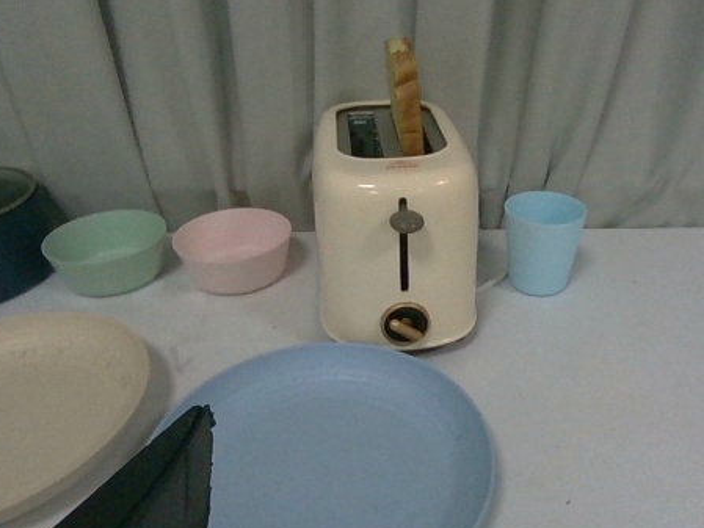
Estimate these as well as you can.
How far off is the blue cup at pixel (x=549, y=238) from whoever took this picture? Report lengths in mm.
579 mm

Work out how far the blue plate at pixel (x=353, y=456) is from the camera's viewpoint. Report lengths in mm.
433 mm

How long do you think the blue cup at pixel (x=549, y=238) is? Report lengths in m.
0.105 m

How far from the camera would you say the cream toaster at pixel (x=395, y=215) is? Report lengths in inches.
17.8 in

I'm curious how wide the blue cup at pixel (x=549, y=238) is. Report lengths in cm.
6.6 cm

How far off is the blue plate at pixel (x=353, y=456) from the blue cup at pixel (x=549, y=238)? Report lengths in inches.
10.9 in

